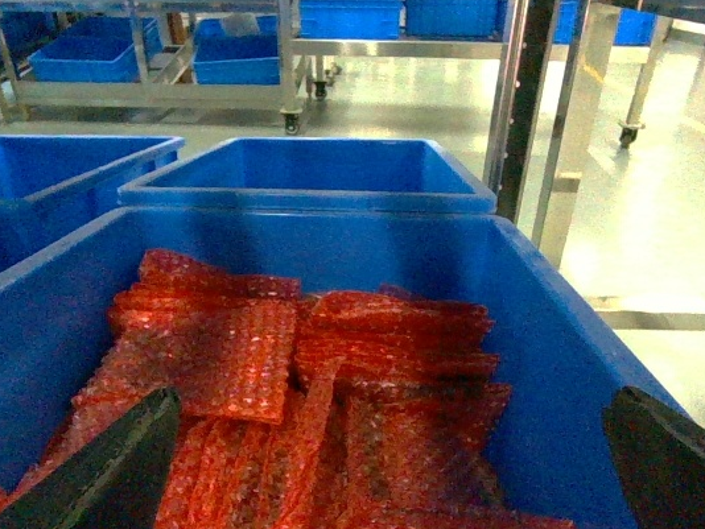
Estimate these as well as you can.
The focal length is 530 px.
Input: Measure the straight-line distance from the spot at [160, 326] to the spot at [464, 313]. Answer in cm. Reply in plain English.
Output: Just about 23.0 cm.
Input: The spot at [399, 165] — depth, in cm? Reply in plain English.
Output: Approximately 90.9 cm.
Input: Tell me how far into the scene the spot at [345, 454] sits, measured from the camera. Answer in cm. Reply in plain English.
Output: 31.1 cm.
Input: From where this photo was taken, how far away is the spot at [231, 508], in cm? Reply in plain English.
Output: Close to 25.9 cm.
